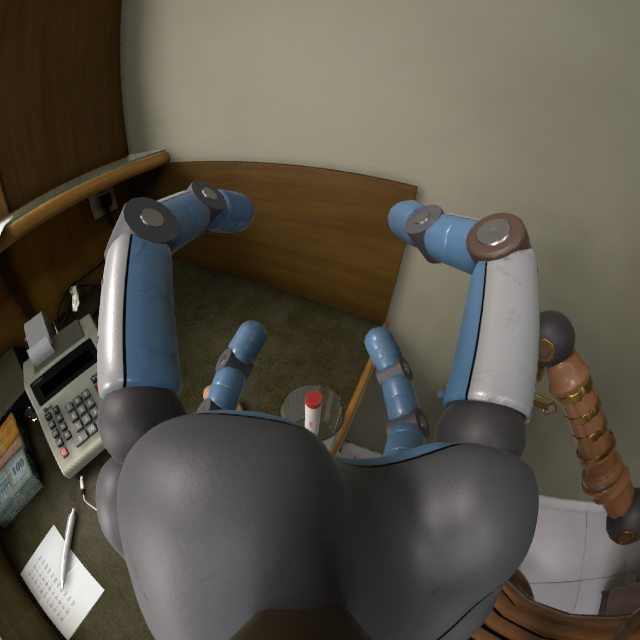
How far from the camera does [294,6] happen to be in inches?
9.48

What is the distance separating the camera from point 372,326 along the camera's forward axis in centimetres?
56.6

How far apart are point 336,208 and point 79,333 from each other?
0.540 metres

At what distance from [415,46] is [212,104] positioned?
1.287 ft

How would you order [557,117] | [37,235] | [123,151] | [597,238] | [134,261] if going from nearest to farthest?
[134,261] < [557,117] < [597,238] < [37,235] < [123,151]

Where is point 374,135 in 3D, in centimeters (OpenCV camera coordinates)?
(8.5, -28.7, 36.2)

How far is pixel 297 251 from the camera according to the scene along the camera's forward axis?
0.551 metres

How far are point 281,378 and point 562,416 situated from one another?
73.1cm

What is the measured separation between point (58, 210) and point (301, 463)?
613mm

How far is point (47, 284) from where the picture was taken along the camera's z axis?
473 millimetres

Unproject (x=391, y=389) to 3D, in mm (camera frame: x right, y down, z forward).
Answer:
(47, 45, 174)

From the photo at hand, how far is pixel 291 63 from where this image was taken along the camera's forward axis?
1.049 ft

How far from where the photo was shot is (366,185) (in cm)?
41.0

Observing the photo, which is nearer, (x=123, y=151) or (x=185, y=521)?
(x=185, y=521)

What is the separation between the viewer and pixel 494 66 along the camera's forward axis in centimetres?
21.4

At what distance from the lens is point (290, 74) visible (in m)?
0.334

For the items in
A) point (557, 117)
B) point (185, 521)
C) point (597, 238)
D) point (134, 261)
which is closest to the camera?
point (185, 521)

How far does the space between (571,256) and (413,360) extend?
1.354 ft

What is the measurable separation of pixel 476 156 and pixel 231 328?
0.534 metres

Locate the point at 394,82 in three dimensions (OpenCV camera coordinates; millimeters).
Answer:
(109, -348, 293)

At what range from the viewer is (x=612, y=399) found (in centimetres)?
40.5

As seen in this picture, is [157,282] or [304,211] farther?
[304,211]

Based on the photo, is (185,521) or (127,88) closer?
(185,521)
